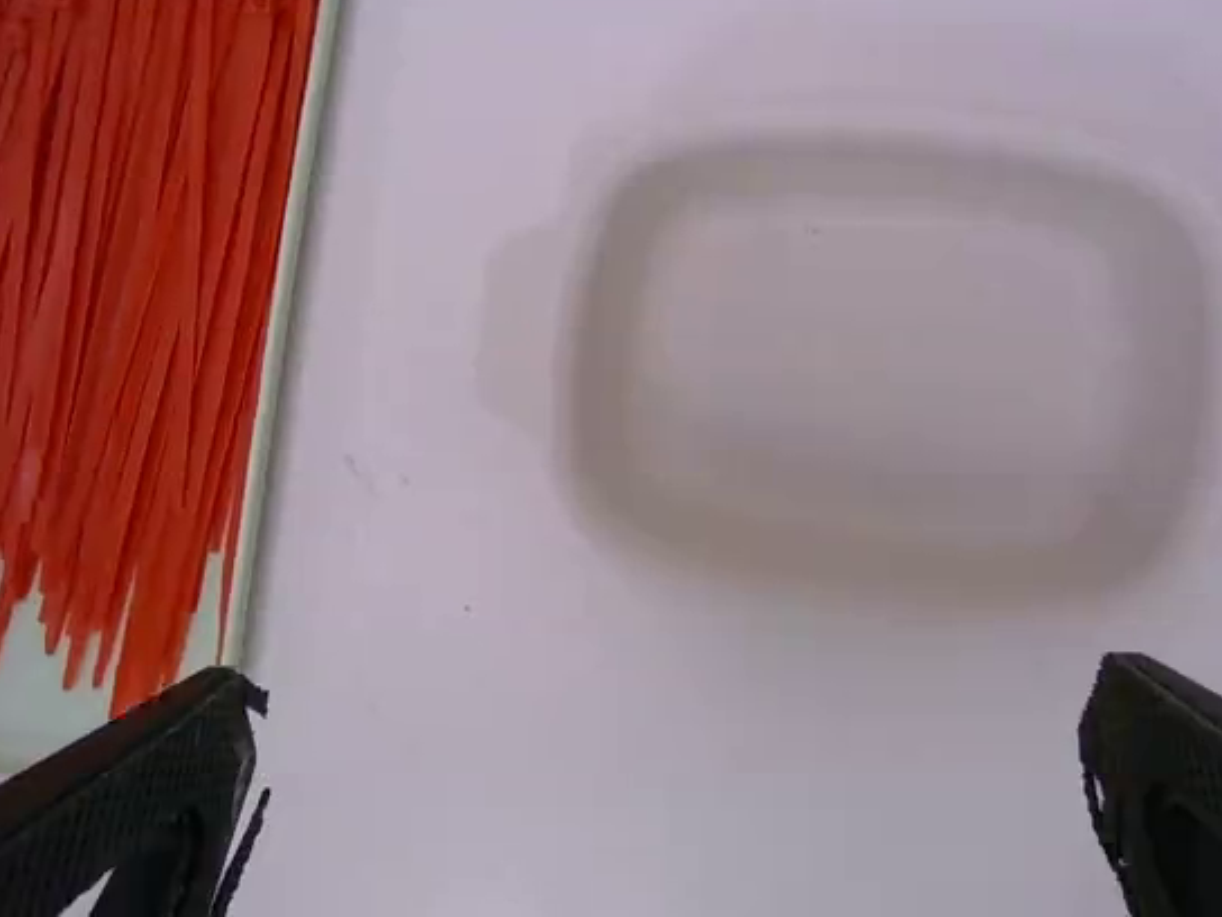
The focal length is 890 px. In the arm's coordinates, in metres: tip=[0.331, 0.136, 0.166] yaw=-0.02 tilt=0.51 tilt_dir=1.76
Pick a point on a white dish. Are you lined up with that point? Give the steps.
White dish: at (892, 356)
Spot straight below the gripper: (745, 518)
Offset right in the picture ≈ 0.049 m
Offset up in the picture ≈ 0.052 m
Picture right, in the arm's axes = (cos(yaw), sin(yaw)) = (cos(-0.02), sin(-0.02)) = (1.000, -0.020)
Picture up, in the arm's axes = (-sin(yaw), cos(yaw)) = (0.020, 1.000)
Move = offset right * picture right + offset up * picture up = 0.049 * (1.000, -0.020) + 0.052 * (0.020, 1.000) = (0.050, 0.051) m
Goal = tip + move = (0.331, 0.136) + (0.050, 0.051) = (0.381, 0.187) m
Length of the move = sqrt(0.050^2 + 0.051^2) = 0.071 m
Lined up (within 0.02 m)? 0.071 >= 0.02, so no
